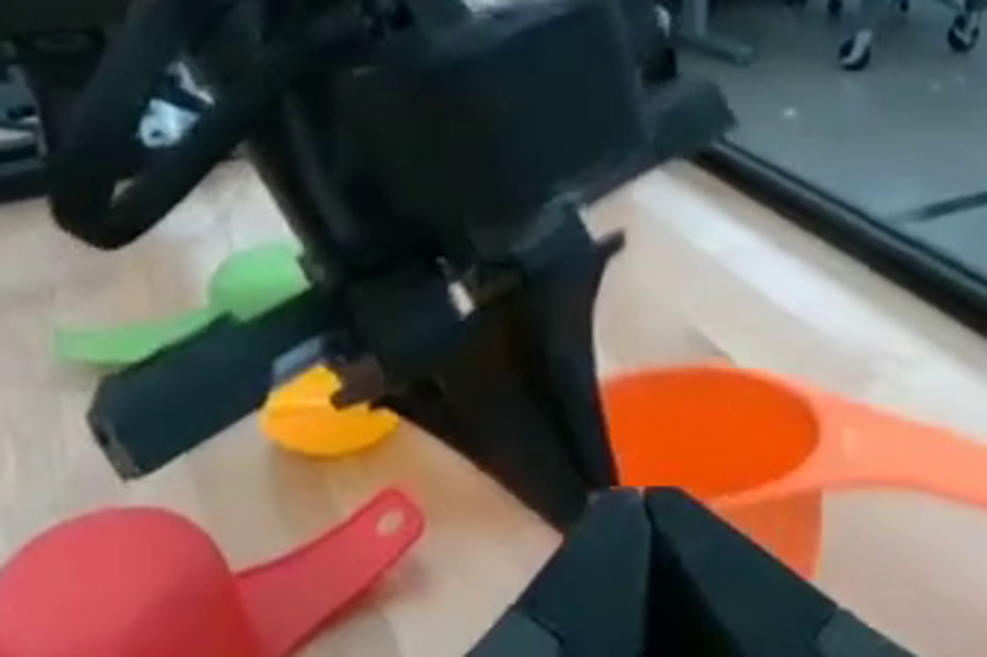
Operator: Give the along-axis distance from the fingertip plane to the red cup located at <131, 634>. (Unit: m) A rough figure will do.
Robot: Looks like 0.12 m.
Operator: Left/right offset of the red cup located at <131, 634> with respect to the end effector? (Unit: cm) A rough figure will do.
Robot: 12 cm left, more or less.
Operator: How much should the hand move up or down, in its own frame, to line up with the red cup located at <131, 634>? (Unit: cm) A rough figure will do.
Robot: Go 10 cm down.
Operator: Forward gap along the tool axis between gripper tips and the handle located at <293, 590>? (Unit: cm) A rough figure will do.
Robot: Around 17 cm to go.
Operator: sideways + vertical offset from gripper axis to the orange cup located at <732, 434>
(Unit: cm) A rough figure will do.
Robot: It's 5 cm right and 7 cm down.
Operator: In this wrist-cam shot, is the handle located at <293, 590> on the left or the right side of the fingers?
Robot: For the handle located at <293, 590>, it's left.
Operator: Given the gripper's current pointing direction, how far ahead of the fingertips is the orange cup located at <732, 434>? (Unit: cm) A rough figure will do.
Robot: Roughly 17 cm.
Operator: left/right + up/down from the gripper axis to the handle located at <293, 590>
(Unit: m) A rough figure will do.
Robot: Move 0.09 m left and 0.12 m down.
